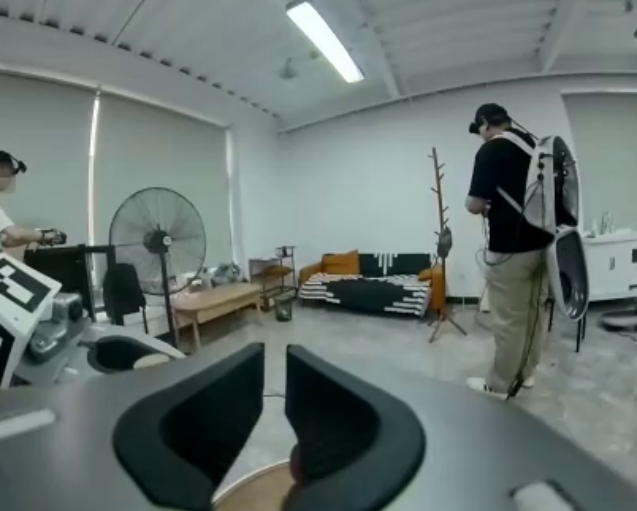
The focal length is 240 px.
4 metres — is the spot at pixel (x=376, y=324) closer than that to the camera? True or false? True
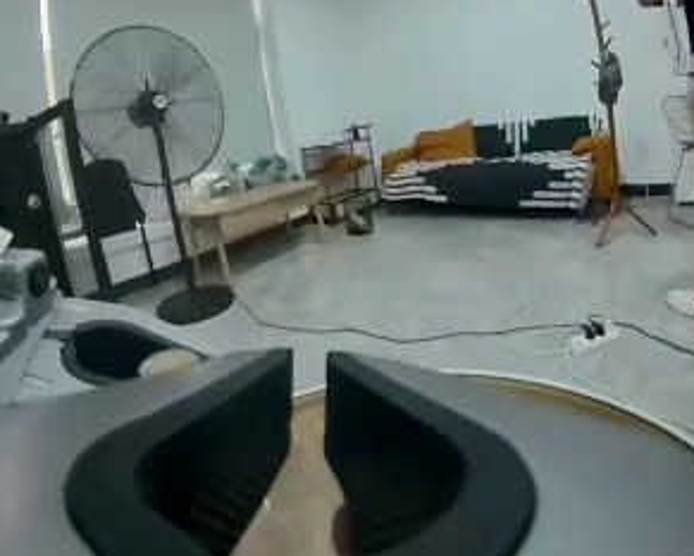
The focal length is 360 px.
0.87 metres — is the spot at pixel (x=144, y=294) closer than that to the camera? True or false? False
